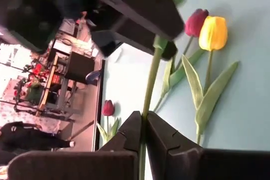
Query: To grasp the yellow tulip at pixel x=212, y=32, what opening width is needed, in inches? Reply in plain English.
Result: The yellow tulip at pixel x=212, y=32 measures 1.4 inches across.
Query: Give the depth of the yellow tulip at pixel x=212, y=32 relative to the camera. Answer in inches. Reply in plain English.
Result: The yellow tulip at pixel x=212, y=32 appears at a camera distance of 8.4 inches.
